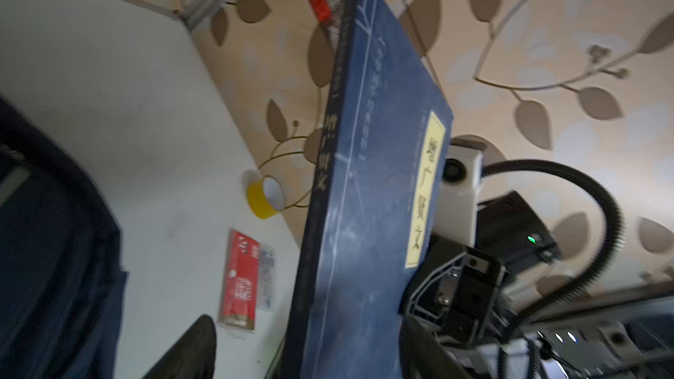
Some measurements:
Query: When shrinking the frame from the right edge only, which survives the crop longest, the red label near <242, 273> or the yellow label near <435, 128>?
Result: The red label
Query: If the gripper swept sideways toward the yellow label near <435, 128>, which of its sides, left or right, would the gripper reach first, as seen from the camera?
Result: Left
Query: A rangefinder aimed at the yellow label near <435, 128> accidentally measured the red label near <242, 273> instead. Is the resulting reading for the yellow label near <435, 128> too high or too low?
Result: Too high
